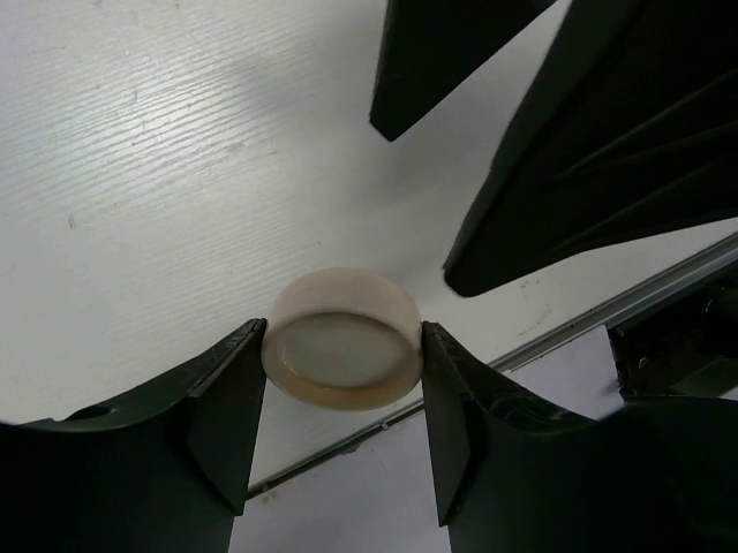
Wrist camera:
Prompt: From where this photo was taken, how far away is the spot at (107, 205)? Measure in cm.
Response: The spot at (107, 205) sits about 26.2 cm away.

Prompt: Quick one: the spot at (133, 250) nearer the lens than the spot at (468, 371)? Yes or no?
Response: no

Prompt: From the spot at (464, 259), how far is the spot at (468, 371)? Measure in cm.
Response: Somewhere around 2.5 cm.

Prompt: Quick check: how far is the spot at (107, 205) from the spot at (206, 157)? Measure in cm.
Response: That's roughly 6.4 cm.

